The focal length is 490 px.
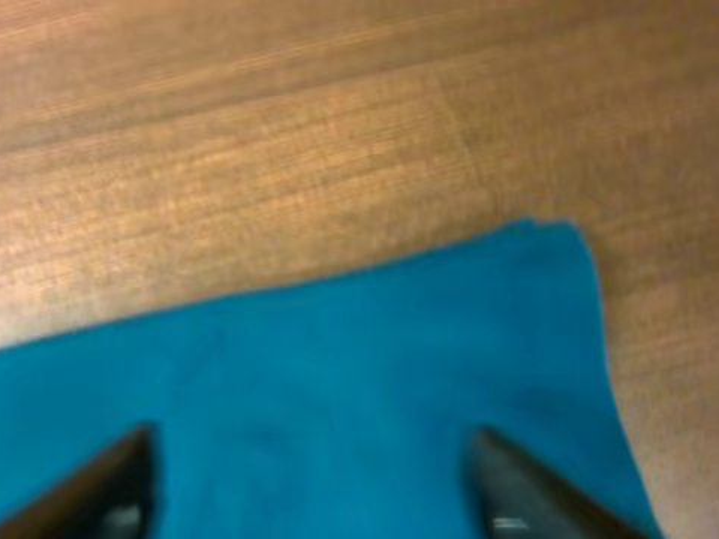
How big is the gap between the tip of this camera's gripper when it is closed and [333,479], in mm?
82

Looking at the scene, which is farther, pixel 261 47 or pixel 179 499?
pixel 261 47

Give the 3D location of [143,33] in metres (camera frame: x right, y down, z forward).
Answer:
(-0.101, -0.110, 0.218)

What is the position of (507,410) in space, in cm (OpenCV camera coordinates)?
(5.1, 4.9, 17.4)

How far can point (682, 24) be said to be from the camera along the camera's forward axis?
21.8 centimetres

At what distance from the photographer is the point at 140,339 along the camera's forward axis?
18.0cm

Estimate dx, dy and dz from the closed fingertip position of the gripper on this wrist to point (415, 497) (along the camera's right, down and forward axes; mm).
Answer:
(26, 43, 71)

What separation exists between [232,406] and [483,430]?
0.089 m

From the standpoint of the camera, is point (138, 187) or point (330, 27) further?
point (330, 27)

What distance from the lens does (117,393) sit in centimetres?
17.5

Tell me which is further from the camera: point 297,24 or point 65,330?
point 297,24

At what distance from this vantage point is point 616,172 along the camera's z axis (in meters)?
0.199

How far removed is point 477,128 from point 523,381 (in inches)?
4.03

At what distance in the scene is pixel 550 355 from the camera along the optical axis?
0.586 ft

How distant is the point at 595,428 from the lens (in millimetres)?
173

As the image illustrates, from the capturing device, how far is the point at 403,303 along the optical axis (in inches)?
7.23

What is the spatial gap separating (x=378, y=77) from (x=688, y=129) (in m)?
0.127

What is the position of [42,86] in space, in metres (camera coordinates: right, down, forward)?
(-0.145, -0.084, 0.210)

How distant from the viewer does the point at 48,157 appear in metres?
0.201

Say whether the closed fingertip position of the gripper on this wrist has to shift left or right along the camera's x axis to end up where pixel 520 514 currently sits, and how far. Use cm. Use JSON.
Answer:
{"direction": "right", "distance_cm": 3.4}

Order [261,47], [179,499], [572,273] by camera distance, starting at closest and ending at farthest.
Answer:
[179,499]
[572,273]
[261,47]

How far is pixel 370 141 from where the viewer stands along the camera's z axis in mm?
203

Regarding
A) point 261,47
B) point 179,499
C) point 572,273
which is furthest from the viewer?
point 261,47

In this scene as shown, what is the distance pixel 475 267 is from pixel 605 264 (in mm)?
49

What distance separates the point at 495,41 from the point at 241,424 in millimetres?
191

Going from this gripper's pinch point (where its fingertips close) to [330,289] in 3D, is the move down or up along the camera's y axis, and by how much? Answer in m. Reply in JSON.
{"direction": "up", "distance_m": 0.027}

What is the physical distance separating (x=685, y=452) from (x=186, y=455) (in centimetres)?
17.2
